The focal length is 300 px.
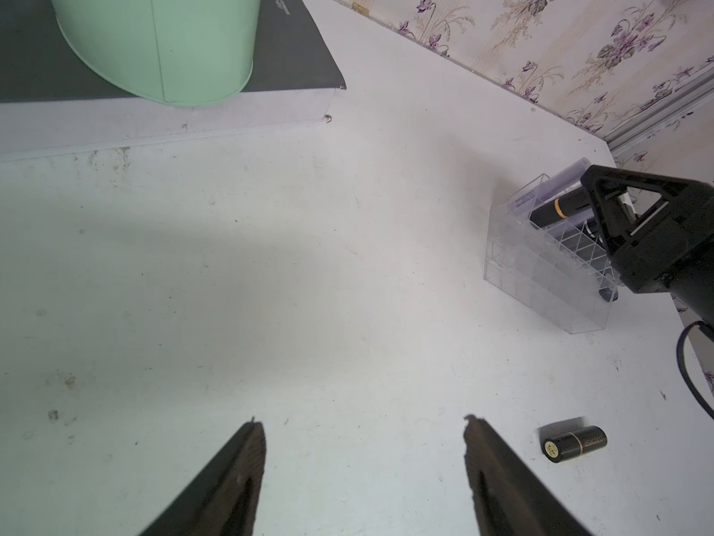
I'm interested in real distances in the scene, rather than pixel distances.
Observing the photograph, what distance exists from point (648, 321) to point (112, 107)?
27.06 inches

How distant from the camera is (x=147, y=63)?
16.3cm

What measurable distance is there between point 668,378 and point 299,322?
556 millimetres

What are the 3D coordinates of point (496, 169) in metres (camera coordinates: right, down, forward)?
(0.192, -0.127, 0.405)

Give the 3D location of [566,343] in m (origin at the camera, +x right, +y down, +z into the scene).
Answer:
(0.249, 0.084, 0.348)

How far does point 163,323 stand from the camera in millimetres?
186

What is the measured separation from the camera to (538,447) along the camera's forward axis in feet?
0.921

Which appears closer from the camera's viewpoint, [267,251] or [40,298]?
[40,298]

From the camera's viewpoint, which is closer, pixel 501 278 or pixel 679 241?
pixel 679 241

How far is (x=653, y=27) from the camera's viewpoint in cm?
48.0

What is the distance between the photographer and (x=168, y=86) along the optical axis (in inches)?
6.99

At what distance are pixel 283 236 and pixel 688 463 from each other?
58.1cm

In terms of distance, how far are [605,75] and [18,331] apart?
0.846 metres

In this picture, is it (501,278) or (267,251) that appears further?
(501,278)

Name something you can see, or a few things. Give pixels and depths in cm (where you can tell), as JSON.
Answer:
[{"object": "black lipstick", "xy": [556, 211], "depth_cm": 28.7}, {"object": "clear organizer", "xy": [547, 269]}]

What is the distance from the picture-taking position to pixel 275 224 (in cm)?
23.8

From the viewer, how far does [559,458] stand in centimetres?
26.7

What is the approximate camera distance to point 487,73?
52.0 centimetres
